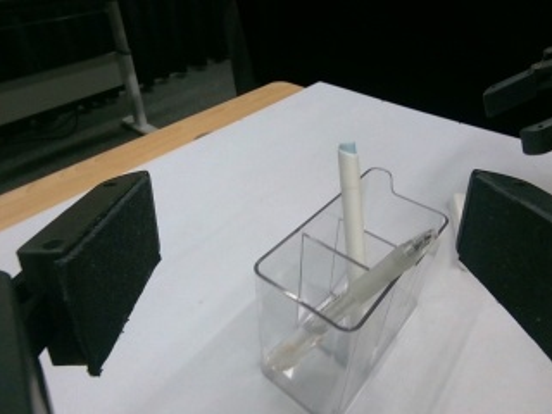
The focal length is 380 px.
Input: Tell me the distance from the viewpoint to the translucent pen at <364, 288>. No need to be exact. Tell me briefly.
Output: Somewhere near 19cm.
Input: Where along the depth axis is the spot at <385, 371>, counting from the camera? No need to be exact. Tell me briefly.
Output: 25cm or so.
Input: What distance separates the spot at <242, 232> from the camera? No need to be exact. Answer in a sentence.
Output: The spot at <242, 232> sits about 37cm away.
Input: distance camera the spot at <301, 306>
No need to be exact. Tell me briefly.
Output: About 18cm from the camera.
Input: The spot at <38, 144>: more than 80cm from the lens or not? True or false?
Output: true
